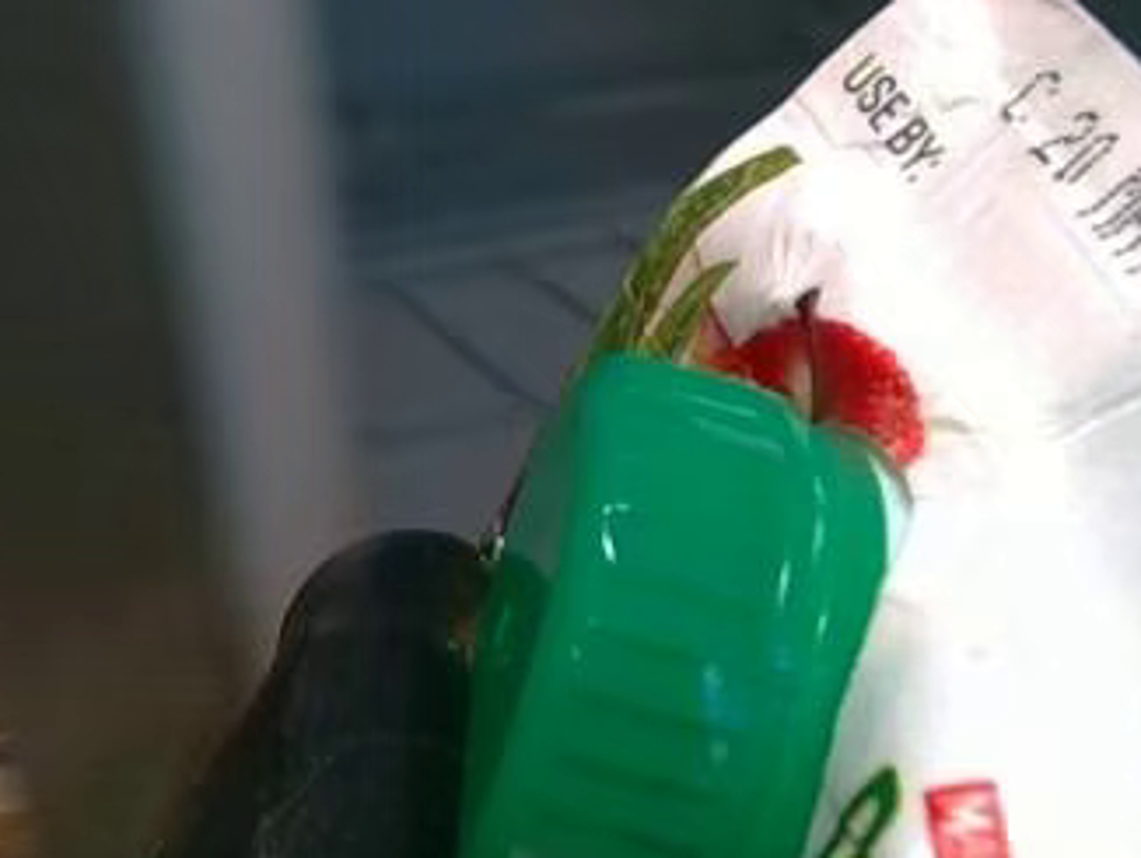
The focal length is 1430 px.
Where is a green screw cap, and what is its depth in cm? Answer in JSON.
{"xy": [684, 586], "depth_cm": 6.1}
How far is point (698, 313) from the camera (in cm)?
8.0
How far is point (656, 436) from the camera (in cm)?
6.3
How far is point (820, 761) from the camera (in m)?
0.061
